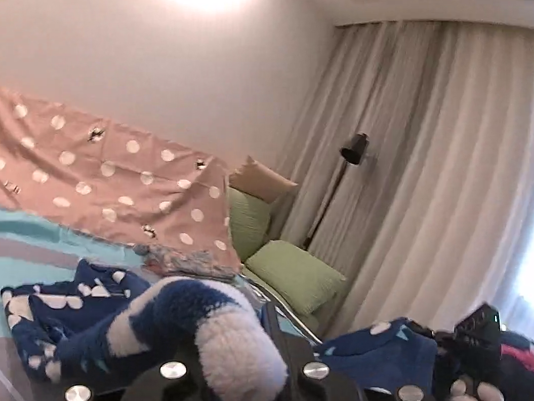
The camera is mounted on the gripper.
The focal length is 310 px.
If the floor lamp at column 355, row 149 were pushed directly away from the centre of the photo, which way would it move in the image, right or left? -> right
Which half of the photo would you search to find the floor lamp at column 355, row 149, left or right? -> right
